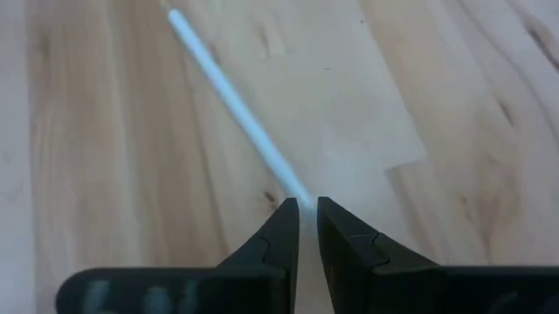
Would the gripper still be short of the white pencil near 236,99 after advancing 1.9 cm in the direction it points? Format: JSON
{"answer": true}
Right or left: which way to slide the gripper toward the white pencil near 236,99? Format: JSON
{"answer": "left"}
